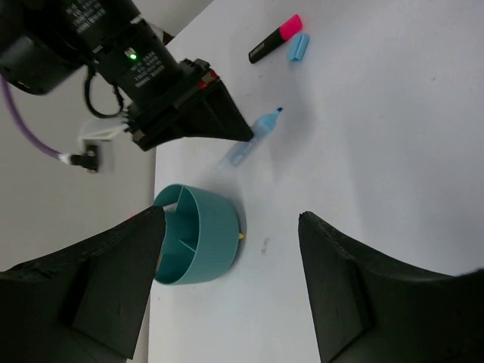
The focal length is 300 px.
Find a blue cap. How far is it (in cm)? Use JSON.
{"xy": [299, 41], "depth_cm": 44.4}
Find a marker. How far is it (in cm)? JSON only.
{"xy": [293, 26], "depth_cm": 45.7}
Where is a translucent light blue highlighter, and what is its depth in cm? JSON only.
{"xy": [265, 125], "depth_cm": 34.7}
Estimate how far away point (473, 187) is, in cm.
27.7
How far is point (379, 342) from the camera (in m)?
0.07
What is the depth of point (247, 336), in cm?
42.2
